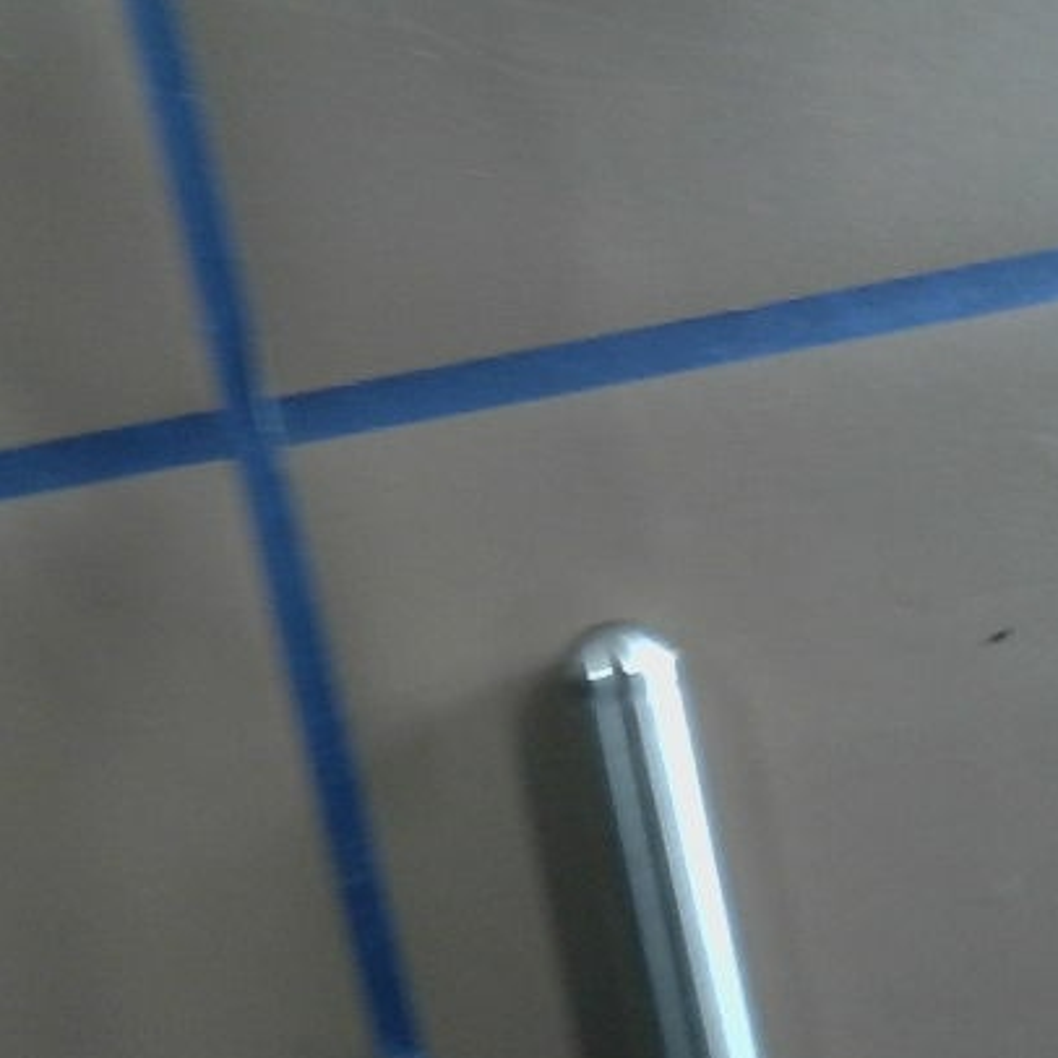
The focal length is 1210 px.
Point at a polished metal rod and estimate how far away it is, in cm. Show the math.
Position in the image: (624, 671)
Edge pixels: (632, 906), (724, 884)
Size in pixels = √((724 − 632)² + (906 − 884)²) = 95 px
Actual size ≈ 1.9 cm
Distance = focal length × actual size / size in pixels = 1210 × 1.9 / 95 = 24.2 cm
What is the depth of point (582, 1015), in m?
0.245
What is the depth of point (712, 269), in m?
0.234
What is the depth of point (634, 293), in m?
0.235
